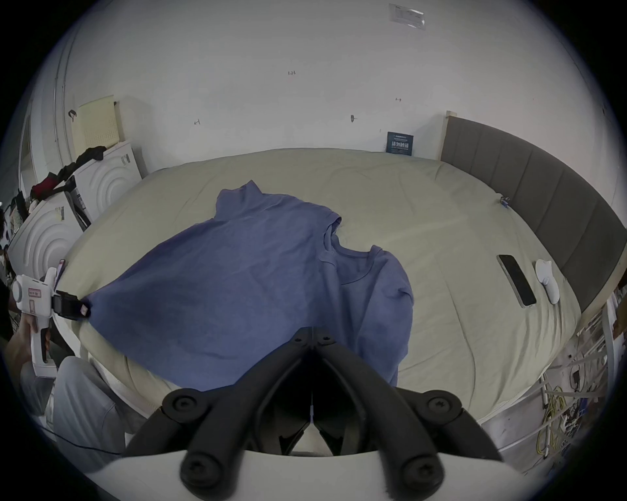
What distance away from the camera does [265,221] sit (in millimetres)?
371

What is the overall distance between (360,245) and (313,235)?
0.088 meters

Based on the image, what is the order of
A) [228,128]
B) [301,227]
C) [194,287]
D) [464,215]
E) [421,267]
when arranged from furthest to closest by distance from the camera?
[228,128] → [464,215] → [301,227] → [421,267] → [194,287]

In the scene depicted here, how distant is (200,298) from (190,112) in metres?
1.286

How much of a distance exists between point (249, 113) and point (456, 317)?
1.267 m

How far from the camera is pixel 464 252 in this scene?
0.302 m

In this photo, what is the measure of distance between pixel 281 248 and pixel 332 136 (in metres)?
0.940

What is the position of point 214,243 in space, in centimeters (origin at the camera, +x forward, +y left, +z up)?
(32.5, 19.2, 1.4)

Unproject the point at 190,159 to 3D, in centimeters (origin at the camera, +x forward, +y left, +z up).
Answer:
(102.8, 87.4, 65.3)

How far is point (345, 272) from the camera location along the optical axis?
0.274m

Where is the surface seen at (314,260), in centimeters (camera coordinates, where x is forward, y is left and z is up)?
(30.0, -0.2, -1.5)

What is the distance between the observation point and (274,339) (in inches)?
8.34

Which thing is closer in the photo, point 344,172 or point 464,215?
point 464,215

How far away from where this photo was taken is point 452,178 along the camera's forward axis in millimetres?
592

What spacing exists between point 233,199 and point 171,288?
26.6cm

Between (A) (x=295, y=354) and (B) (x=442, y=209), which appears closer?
(A) (x=295, y=354)

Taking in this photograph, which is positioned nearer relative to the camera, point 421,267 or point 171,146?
point 421,267

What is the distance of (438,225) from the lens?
0.367 m

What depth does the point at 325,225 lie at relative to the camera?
1.155 ft

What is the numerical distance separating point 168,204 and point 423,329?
0.756 meters

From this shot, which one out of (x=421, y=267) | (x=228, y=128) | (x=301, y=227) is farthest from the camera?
(x=228, y=128)

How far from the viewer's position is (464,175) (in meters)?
0.619

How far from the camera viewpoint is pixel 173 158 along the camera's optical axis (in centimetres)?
101.1
